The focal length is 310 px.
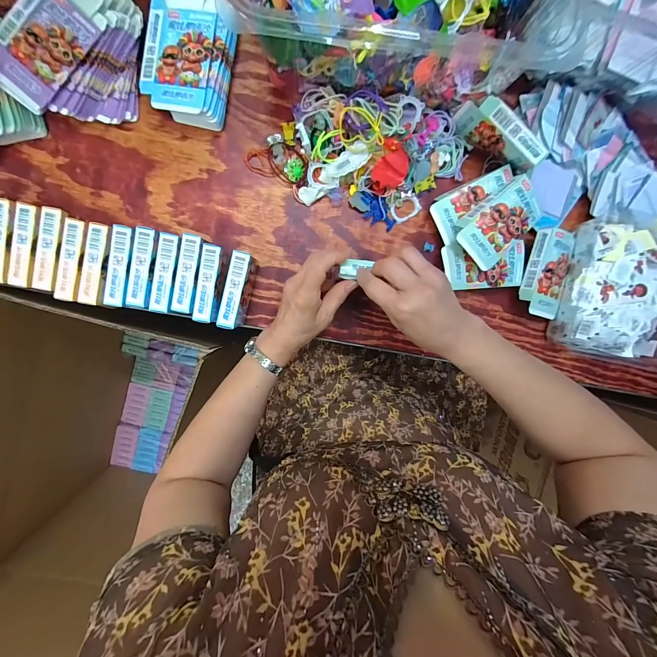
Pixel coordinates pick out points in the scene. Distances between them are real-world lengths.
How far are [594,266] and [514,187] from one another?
0.572ft

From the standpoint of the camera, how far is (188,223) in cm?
42.0

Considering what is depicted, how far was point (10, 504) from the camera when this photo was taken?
561 mm

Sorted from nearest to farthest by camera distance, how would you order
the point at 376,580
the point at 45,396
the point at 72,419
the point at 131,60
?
the point at 376,580 < the point at 131,60 < the point at 45,396 < the point at 72,419

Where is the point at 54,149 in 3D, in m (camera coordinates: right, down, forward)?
(-0.352, -0.230, 0.393)

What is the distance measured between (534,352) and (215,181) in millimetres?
539

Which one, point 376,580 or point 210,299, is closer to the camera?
point 376,580

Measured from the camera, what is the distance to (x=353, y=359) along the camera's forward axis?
0.501 meters

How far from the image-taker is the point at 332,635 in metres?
0.163

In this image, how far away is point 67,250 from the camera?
0.346 m

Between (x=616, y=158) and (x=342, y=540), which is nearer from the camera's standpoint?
(x=342, y=540)

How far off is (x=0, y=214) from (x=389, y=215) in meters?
0.462

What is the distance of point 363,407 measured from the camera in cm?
40.4

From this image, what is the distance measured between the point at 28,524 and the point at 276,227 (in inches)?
31.79

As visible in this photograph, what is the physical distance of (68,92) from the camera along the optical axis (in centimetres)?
36.2

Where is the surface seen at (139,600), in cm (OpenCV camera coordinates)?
(-12.2, 17.6, 19.6)

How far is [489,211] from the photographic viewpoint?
0.414 m

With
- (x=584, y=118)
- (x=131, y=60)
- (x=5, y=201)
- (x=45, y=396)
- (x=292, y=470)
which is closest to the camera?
(x=292, y=470)

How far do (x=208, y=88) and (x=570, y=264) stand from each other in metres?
0.552

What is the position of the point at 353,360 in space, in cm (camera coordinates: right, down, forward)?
(4.2, 5.3, 50.2)

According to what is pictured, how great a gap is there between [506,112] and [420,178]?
11.8cm

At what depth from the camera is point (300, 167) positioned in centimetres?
41.9
